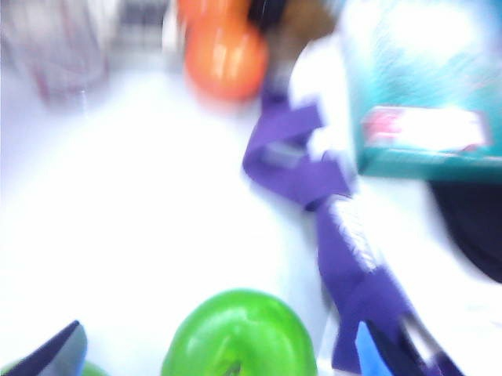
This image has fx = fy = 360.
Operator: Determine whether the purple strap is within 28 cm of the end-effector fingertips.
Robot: Yes.
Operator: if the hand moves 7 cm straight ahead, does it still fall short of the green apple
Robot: No.
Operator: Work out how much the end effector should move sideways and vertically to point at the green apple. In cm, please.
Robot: Right 0.0 cm, down 7.4 cm.
